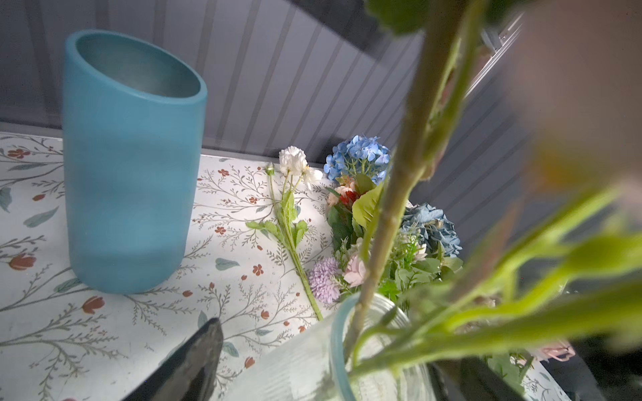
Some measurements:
The range from the camera to the blue vase is 14.8 cm.
Aligning the TCP with the blue vase requires a shift to the left.
In the wrist camera frame, the gripper points at the blue vase by going up.
